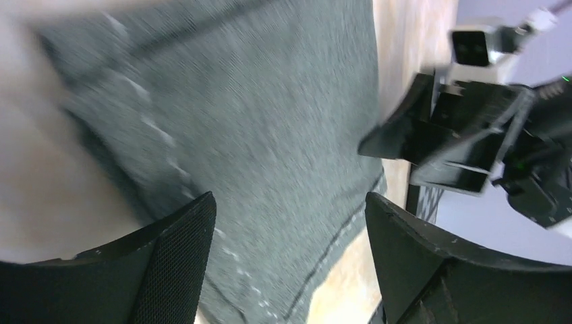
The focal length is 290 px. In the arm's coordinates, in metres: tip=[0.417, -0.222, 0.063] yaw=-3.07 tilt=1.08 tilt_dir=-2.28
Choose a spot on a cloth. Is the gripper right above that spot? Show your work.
Cloth: at (223, 87)
Going straight down, the gripper lands at: (232, 185)
Error right in the image ≈ -0.007 m
Error up in the image ≈ 0.057 m
Image right, in the arm's axes = (cos(yaw), sin(yaw)) = (cos(-3.07), sin(-3.07)) = (-0.997, -0.072)
Image up, in the arm's axes = (-sin(yaw), cos(yaw)) = (0.072, -0.997)
Move = error right × image right + error up × image up = -0.007 × (-0.997, -0.072) + 0.057 × (0.072, -0.997) = (0.011, -0.056) m
Target = tip + move = (0.417, -0.222) + (0.011, -0.056) = (0.428, -0.278) m
Length of the move = √(0.011² + (-0.056)²) = 0.057 m
Lined up (within 0.02 m)? 0.057 ≥ 0.02, so no
